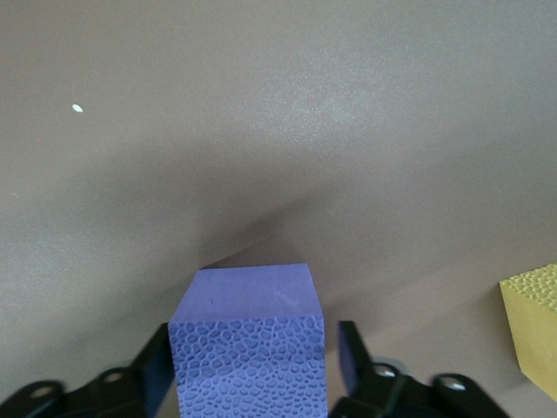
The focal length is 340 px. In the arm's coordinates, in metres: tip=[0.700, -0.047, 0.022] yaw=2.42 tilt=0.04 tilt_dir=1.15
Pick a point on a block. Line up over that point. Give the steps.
Block: at (248, 344)
Spot straight below the gripper: (258, 333)
Offset right in the image ≈ -0.003 m
Offset up in the image ≈ 0.014 m, after correcting for the viewing angle (in raw pixels, the point is below the landing spot)
Image right, in the arm's axes = (cos(yaw), sin(yaw)) = (cos(2.42), sin(2.42)) = (-0.751, 0.661)
Image up, in the arm's axes = (-sin(yaw), cos(yaw)) = (-0.661, -0.751)
Move = offset right × image right + offset up × image up = -0.003 × (-0.751, 0.661) + 0.014 × (-0.661, -0.751) = (-0.007, -0.012) m
New position = tip + move = (0.700, -0.047) + (-0.007, -0.012) = (0.693, -0.059) m
Length of the move = √((-0.007)² + (-0.012)²) = 0.014 m
Lined up already (within 0.02 m)? 0.014 < 0.02, so yes
